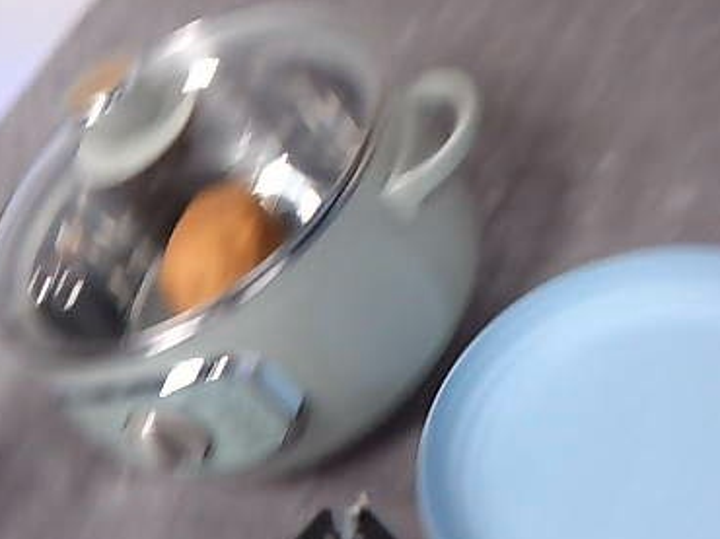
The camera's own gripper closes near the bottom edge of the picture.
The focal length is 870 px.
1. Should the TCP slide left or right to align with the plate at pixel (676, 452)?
right
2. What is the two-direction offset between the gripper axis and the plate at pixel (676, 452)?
right by 14.2 cm and down by 9.9 cm
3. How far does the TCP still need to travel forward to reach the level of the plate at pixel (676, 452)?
22.1 cm
